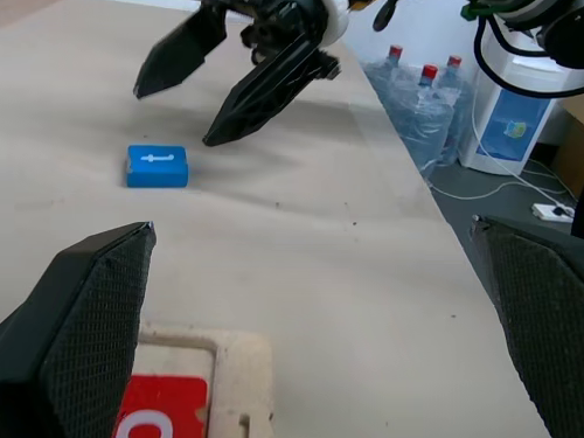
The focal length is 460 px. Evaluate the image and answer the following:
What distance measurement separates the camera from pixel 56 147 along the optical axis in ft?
0.818

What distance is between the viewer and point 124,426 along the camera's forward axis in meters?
0.119

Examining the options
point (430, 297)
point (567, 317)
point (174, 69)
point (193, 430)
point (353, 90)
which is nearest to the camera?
point (567, 317)

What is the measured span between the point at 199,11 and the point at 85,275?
247mm

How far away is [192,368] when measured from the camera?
145mm

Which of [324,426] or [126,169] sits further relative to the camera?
[126,169]

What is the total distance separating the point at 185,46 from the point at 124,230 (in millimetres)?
221

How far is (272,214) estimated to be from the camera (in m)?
0.233

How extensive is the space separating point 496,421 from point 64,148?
0.242 meters

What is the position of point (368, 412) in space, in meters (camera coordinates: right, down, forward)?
(0.024, 0.062, 0.148)

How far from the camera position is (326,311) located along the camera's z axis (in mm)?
182

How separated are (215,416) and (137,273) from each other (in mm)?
64

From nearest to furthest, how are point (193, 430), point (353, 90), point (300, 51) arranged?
1. point (193, 430)
2. point (300, 51)
3. point (353, 90)

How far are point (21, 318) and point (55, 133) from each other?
23.4 cm

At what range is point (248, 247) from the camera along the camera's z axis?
0.677 feet

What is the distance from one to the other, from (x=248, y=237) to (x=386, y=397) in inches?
3.67

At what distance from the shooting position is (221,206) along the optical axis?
0.757 feet

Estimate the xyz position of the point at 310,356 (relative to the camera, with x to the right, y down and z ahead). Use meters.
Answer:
(0.006, 0.048, 0.161)

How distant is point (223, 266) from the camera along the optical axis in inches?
7.58

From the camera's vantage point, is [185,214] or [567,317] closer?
[567,317]

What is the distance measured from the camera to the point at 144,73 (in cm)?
26.9

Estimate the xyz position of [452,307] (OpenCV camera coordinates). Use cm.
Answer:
(6.8, 3.8, 19.7)

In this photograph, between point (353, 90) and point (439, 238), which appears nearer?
point (439, 238)
